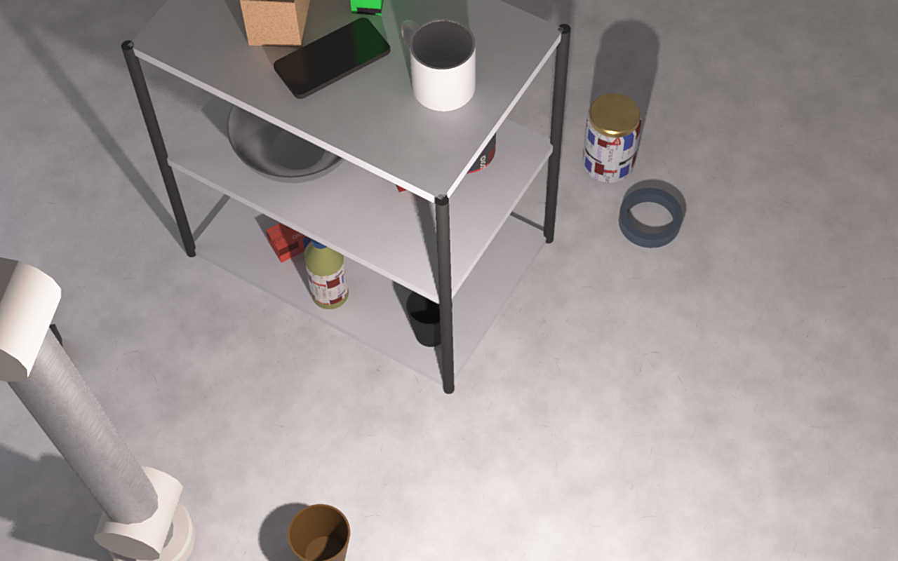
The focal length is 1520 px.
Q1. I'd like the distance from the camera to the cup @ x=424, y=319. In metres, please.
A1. 2.33 m

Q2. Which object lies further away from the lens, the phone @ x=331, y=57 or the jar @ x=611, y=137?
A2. The jar

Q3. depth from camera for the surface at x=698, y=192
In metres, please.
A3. 2.47 m

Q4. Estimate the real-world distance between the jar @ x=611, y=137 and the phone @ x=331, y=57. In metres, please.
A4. 0.59 m

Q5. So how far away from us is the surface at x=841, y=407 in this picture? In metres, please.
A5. 2.27 m

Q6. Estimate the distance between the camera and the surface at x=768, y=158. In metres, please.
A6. 2.50 m

